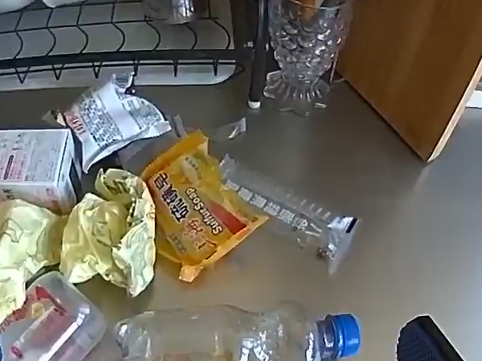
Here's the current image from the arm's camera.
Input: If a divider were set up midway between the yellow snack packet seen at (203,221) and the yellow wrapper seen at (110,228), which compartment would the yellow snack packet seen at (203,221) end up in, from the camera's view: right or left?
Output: Right
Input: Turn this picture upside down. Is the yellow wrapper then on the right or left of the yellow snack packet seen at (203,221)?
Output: Right
